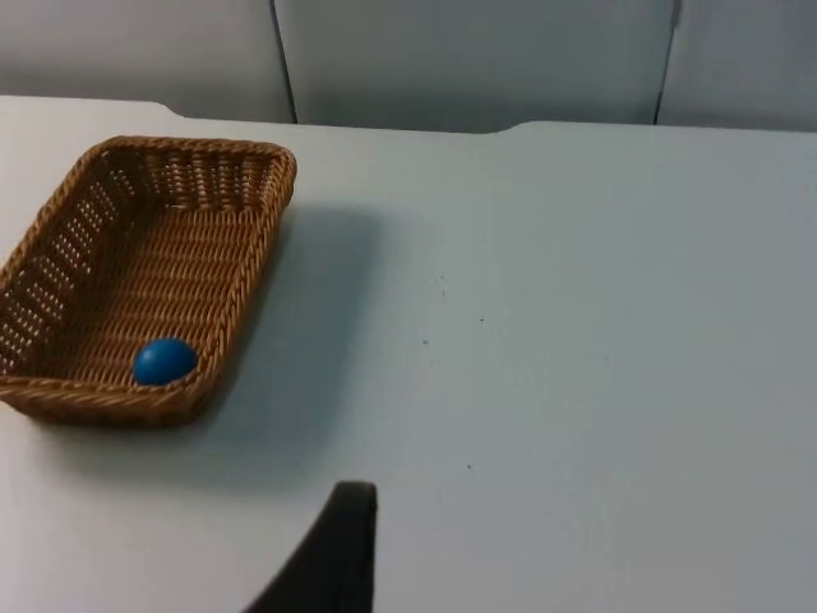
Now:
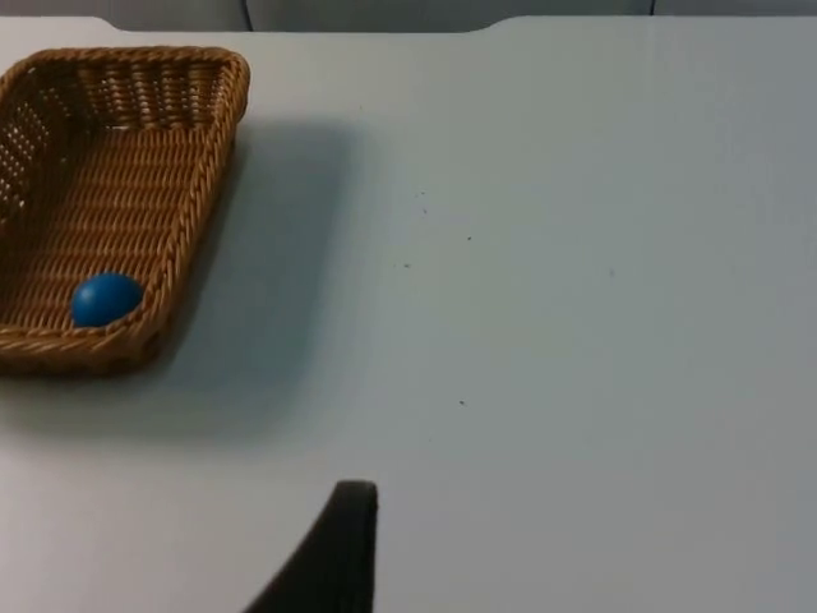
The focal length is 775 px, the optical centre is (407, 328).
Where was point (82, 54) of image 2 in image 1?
[150, 142]
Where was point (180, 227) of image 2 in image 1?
[232, 301]
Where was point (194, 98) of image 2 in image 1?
[245, 185]
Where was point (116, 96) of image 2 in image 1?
[177, 179]
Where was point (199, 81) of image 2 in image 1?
[251, 170]
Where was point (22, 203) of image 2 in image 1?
[89, 270]
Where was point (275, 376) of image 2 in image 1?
[306, 435]
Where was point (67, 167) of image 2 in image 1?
[129, 240]
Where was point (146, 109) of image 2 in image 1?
[202, 191]
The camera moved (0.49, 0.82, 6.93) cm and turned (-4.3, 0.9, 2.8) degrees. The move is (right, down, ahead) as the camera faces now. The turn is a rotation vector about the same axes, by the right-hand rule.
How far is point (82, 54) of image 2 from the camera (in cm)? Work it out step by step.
Match in image 1: (150, 142)
Lens distortion: small
Corrected for the turn = (150, 142) rotated by (4.3, -0.9, -2.8) degrees = (120, 92)
Parallax in x = 120 - 82 = 38 px
Pixels from centre = 120 - 407 = -287 px
Depth = (focal length * move right - pixels from centre * move ahead) / parallax = (775 * 0.49 - (-287) * 6.93) / 38 = (379.75 - (-1988.91)) / 38 = 2368.66 / 38 = 62.3 cm
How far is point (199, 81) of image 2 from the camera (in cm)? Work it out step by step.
Match in image 1: (251, 170)
Lens distortion: small
Corrected for the turn = (251, 170) rotated by (4.3, -0.9, -2.8) degrees = (226, 116)
Parallax in y = 116 - 81 = 35 px
Pixels from centre = 116 - 328 = -212 px
Depth = (focal length * move down - pixels from centre * move ahead) / parallax = (775 * 0.82 - (-212) * 6.93) / 35 = (635.5 - (-1469.16)) / 35 = 2104.66 / 35 = 60.1 cm
